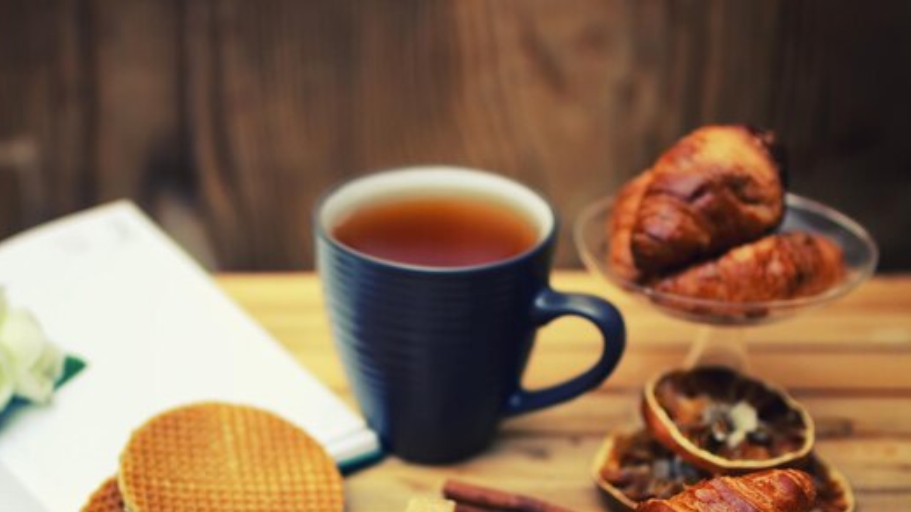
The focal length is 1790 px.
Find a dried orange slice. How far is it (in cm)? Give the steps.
Pixel: (669, 474)
Opposite edges: (595, 463), (852, 498)
Size in the image = sqrt((852 - 595)^2 + (498 - 463)^2) = 259 px
True size ≈ 9.4 cm
Distance = focal length * true size / size in the image = 1790 * 9.4 / 259 = 65.0 cm
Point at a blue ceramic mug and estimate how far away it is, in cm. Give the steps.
Pixel: (448, 318)
Opposite edges: (346, 184), (518, 412)
Size in the image = sqrt((518 - 346)^2 + (412 - 184)^2) = 286 px
True size ≈ 10.5 cm
Distance = focal length * true size / size in the image = 1790 * 10.5 / 286 = 65.7 cm
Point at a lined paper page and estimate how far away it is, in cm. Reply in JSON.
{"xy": [134, 348], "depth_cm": 71.2}
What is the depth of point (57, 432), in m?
0.670
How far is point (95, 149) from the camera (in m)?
0.879
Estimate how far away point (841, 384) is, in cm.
73.3
